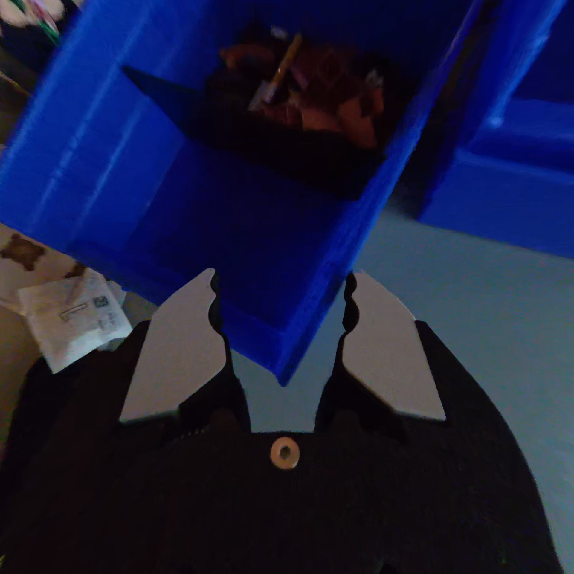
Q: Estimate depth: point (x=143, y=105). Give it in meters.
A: Maybe 0.205 meters.
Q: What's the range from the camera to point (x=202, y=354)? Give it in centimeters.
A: About 7.5 centimeters.
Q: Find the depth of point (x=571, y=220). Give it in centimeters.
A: It's roughly 13.9 centimeters from the lens.
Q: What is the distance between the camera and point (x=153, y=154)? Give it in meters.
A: 0.232 meters.
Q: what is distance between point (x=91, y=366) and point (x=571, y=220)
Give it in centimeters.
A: They're about 38.6 centimeters apart.
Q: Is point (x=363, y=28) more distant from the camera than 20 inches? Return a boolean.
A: False
